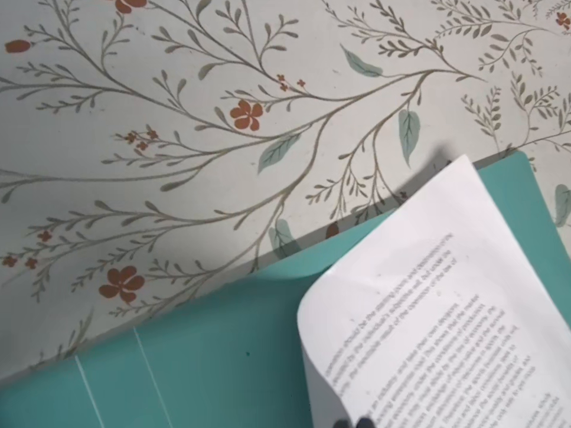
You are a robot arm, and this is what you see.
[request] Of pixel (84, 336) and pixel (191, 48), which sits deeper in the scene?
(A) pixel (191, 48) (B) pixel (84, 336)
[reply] (A) pixel (191, 48)
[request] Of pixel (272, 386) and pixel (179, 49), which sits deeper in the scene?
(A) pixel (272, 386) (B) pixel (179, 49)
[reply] (B) pixel (179, 49)
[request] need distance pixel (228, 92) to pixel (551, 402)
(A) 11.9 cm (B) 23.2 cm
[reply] (B) 23.2 cm
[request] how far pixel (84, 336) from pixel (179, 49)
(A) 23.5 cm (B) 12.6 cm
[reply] (B) 12.6 cm
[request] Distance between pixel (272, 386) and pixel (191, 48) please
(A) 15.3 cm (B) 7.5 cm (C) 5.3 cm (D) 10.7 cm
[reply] (A) 15.3 cm
